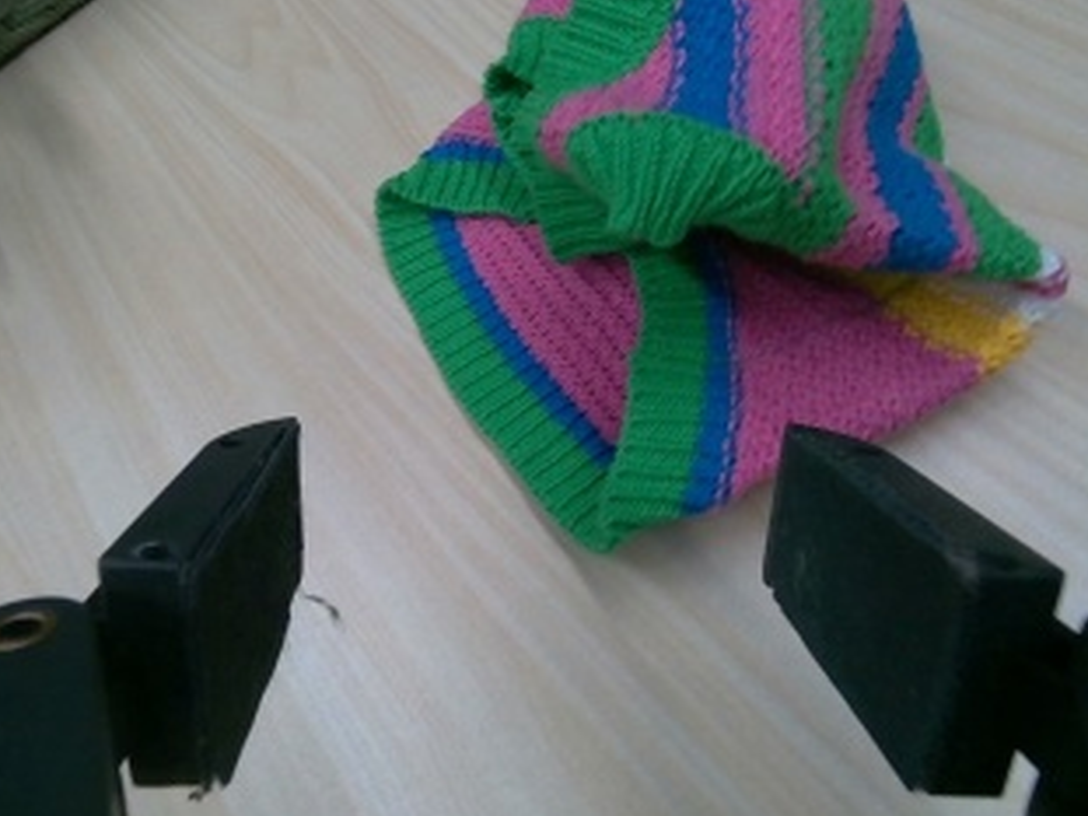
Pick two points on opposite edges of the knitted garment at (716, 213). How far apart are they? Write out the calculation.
Real size ≈ 13.4 cm
Endpoints: (448, 377), (924, 87)
Size in pixels = √((924 − 448)² + (377 − 87)²) = 557 px
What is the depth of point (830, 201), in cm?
14.7
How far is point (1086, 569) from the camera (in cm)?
15.5
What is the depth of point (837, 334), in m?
0.179
